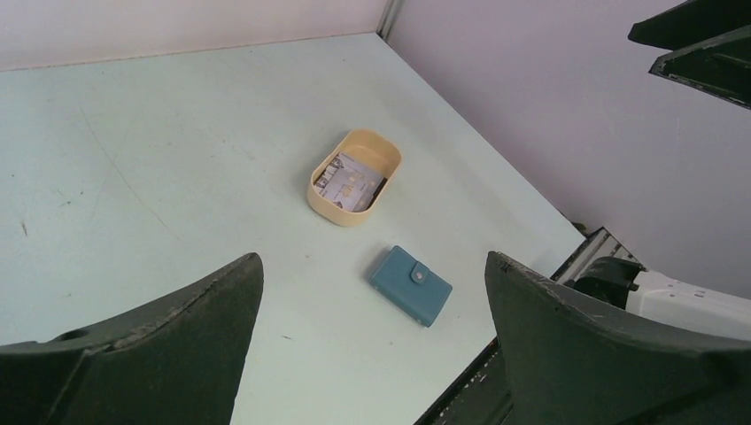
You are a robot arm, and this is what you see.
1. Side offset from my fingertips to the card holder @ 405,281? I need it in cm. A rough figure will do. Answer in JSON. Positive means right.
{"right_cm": 4}
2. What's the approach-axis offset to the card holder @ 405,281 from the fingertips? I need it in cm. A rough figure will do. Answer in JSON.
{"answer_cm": 18}
